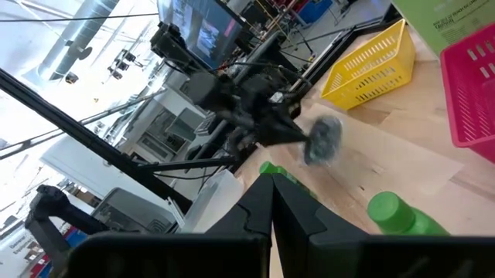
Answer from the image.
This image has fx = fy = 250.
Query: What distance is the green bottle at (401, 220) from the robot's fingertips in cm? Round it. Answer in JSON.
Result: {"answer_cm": 10}
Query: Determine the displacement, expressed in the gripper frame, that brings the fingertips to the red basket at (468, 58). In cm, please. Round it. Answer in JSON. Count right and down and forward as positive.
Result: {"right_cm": 23, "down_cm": -4, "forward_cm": 19}
